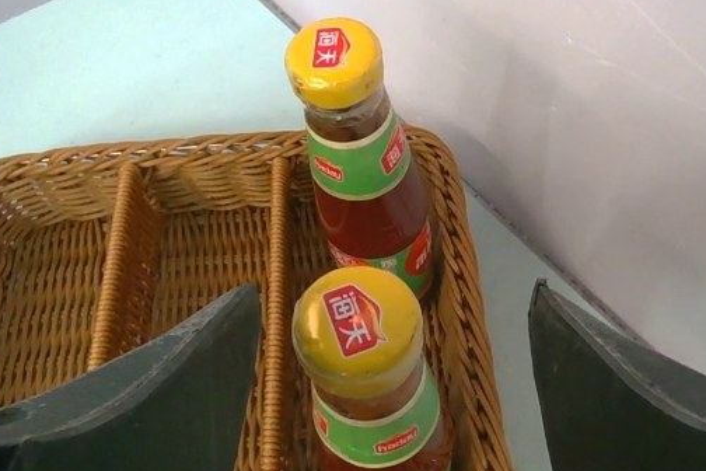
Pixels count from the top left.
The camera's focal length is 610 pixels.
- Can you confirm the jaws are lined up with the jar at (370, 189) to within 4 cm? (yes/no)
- no
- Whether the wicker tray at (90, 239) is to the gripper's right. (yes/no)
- no
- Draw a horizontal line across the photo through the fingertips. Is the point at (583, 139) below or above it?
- Above.
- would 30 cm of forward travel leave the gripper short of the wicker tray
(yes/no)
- no
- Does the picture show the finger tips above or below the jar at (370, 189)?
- Below.
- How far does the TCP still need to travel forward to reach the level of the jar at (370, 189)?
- Approximately 8.6 cm.
